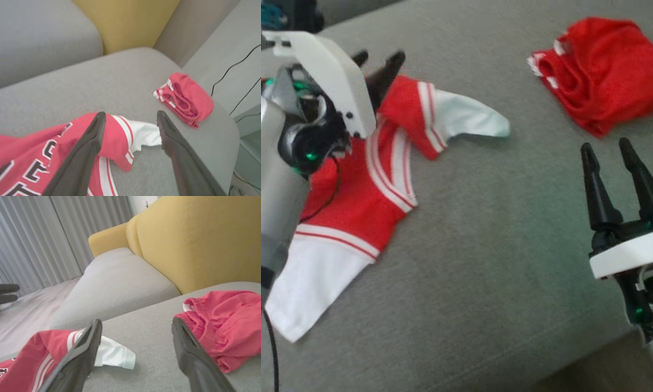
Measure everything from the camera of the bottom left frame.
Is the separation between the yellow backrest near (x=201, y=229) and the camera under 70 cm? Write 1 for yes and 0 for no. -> 1
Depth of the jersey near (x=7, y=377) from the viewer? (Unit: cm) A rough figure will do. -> 27 cm
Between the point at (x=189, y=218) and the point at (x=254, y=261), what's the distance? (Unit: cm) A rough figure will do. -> 27 cm
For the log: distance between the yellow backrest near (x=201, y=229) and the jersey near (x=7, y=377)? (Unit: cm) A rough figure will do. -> 60 cm
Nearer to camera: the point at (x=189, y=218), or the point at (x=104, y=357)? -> The point at (x=104, y=357)
